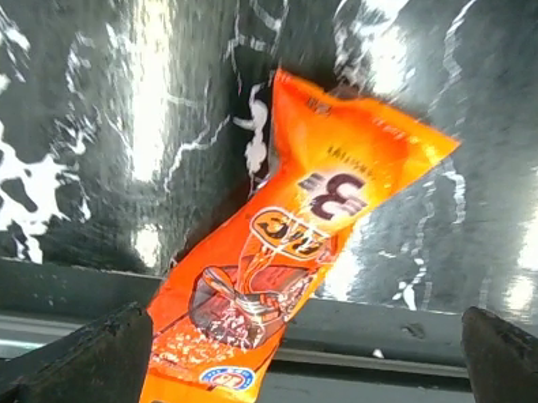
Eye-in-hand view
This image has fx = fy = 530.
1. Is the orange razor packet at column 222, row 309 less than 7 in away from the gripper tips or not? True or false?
True.
